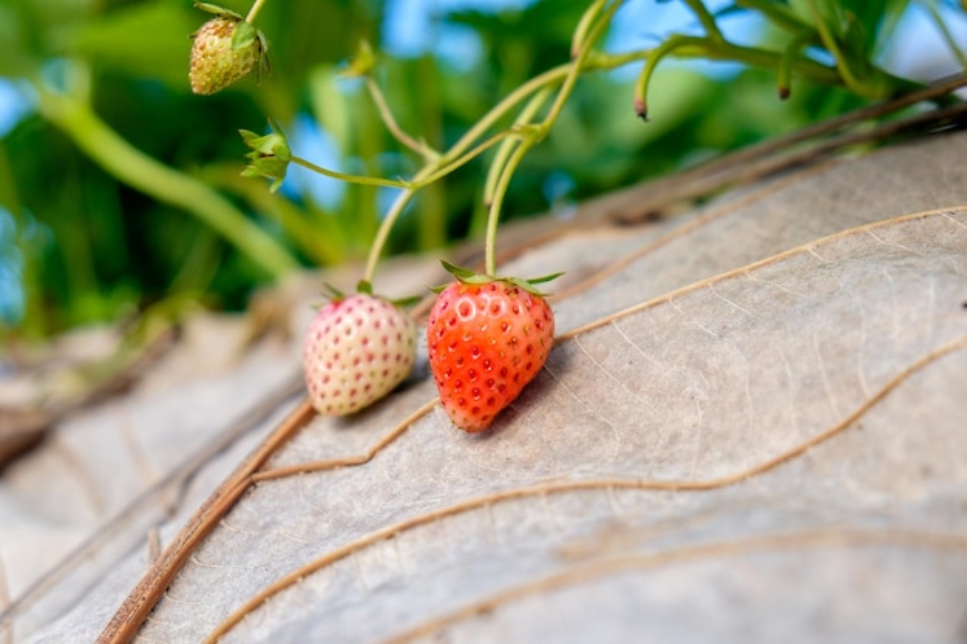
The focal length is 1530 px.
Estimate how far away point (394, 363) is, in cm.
32.1
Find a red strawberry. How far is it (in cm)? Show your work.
Position in the image: (487, 343)
Edges: (461, 428), (507, 278)
Span in the image = sqrt((507 - 461)^2 + (428 - 278)^2) = 157 px
True span ≈ 2.9 cm
Distance from the camera = focal length * true span / span in the image = 1530 * 2.9 / 157 = 28.3 cm
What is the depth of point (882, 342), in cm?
25.2
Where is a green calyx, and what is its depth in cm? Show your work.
Position in the image: (488, 278)
Edges: (431, 288), (563, 274)
Span in the image = sqrt((563 - 431)^2 + (288 - 274)^2) = 133 px
True span ≈ 2.5 cm
Distance from the camera = focal length * true span / span in the image = 1530 * 2.5 / 133 = 28.8 cm
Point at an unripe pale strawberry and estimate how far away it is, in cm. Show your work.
Position in the image: (357, 352)
Edges: (315, 410), (394, 305)
Span in the image = sqrt((394 - 315)^2 + (410 - 305)^2) = 131 px
True span ≈ 2.7 cm
Distance from the camera = focal length * true span / span in the image = 1530 * 2.7 / 131 = 31.5 cm
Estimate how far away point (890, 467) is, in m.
0.237
